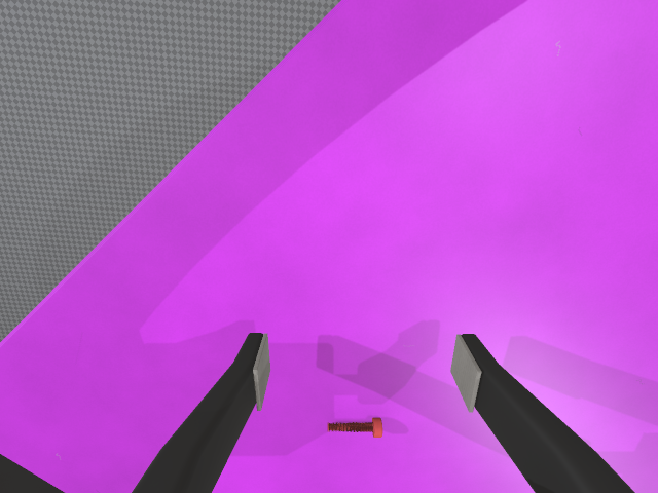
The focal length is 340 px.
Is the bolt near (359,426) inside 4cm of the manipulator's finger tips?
no

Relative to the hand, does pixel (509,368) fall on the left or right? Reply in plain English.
Right, that's it.

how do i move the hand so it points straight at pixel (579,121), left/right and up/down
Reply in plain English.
I'd say 8.5cm to the right and 9.4cm up.

